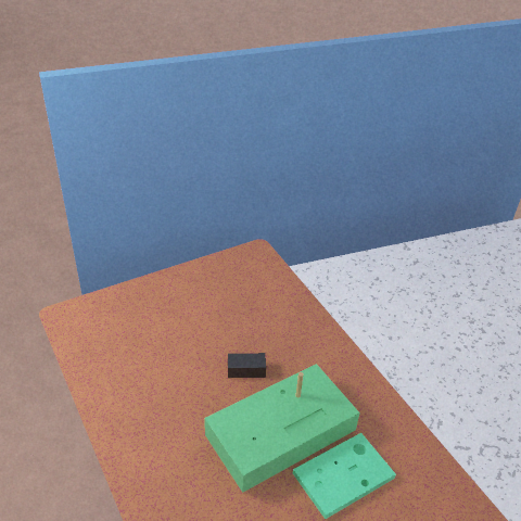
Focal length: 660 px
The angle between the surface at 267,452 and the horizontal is 0°.
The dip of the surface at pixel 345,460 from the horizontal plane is 1°.
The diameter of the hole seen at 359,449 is 0.6 inches.
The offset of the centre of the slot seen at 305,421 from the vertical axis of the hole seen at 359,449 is 2.9 inches.
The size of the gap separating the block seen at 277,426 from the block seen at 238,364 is 1.6 inches.
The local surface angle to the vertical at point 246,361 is 88°.
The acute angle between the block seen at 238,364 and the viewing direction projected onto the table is 85°.
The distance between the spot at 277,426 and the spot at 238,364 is 4.9 inches.
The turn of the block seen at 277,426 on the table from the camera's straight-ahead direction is 56°.
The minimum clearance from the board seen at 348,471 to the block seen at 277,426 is 0.4 inches.
